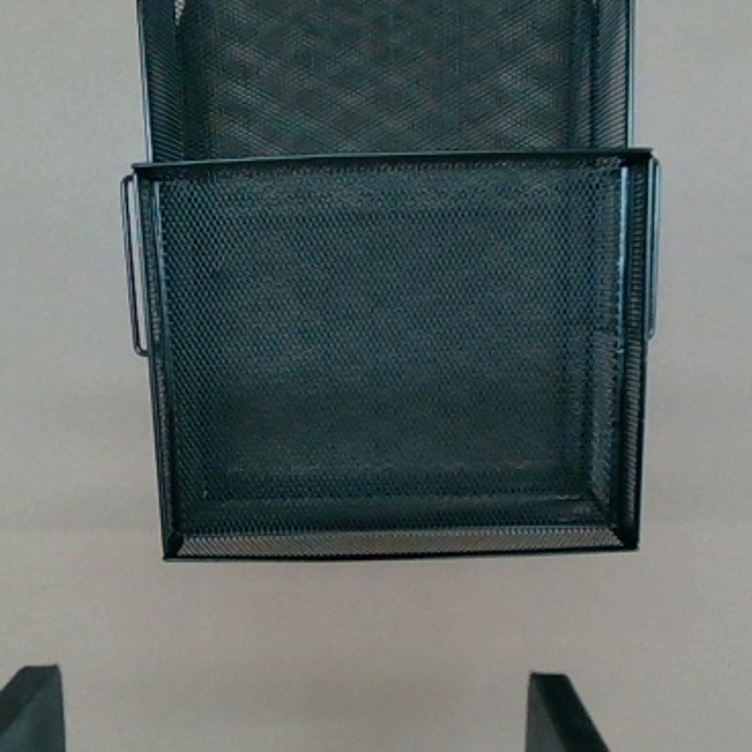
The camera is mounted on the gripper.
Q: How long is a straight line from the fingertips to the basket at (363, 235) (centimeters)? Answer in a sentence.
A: From the fingertips, the distance to the basket at (363, 235) comes to 40.1 centimetres.
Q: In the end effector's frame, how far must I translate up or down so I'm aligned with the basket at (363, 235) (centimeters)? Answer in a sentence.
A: For the arm to point straight at the basket at (363, 235), its up/down shift in the tool frame is 12.7 centimetres up.
